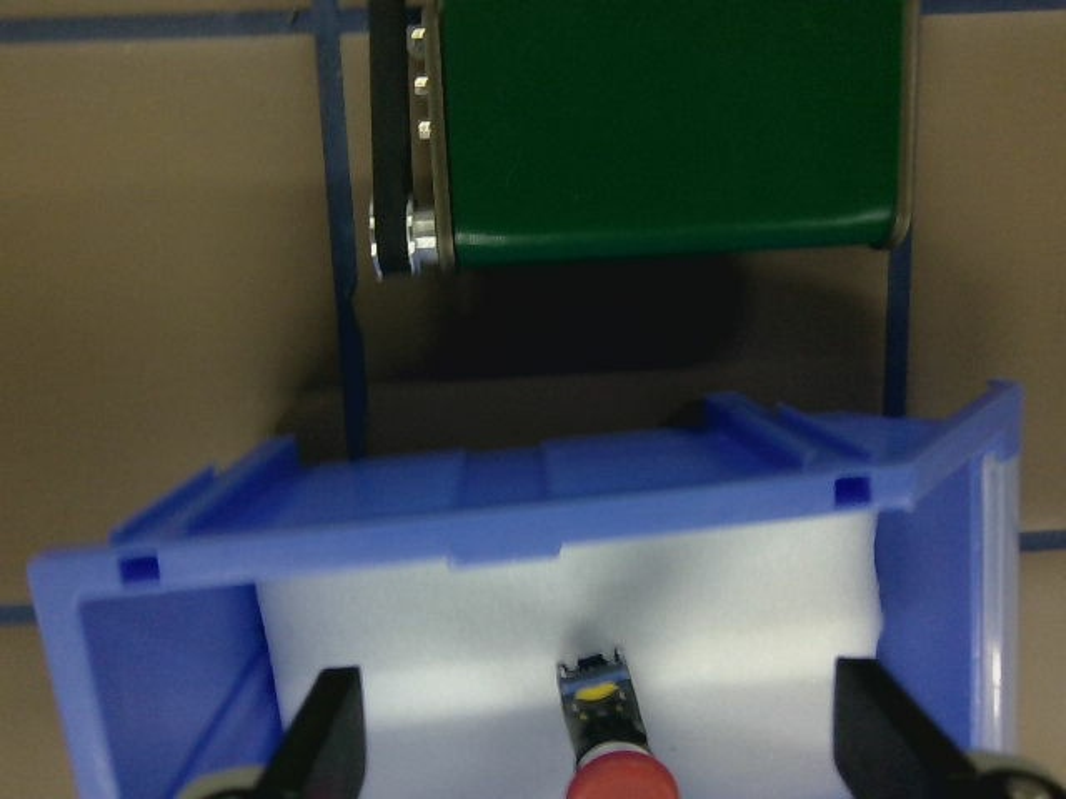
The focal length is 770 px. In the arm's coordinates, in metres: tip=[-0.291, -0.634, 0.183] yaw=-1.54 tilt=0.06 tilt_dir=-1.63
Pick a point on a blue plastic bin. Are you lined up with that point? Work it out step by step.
Blue plastic bin: pixel (150, 616)
Where the gripper would land: (540, 482)
Error right in the image: about -0.128 m
Error up in the image: about -0.017 m
Image right, in the arm's axes = (cos(yaw), sin(yaw)) = (cos(-1.54), sin(-1.54)) = (0.031, -1.000)
Image up, in the arm's axes = (-sin(yaw), cos(yaw)) = (1.000, 0.031)
Move = error right * image right + error up * image up = -0.128 * (0.031, -1.000) + (-0.017) * (1.000, 0.031) = (-0.021, 0.127) m
New position = tip + move = (-0.291, -0.634) + (-0.021, 0.127) = (-0.312, -0.507) m
Length of the move = sqrt((-0.021)^2 + 0.127^2) = 0.129 m
Lined up (within 0.02 m)? 0.129 >= 0.02, so no
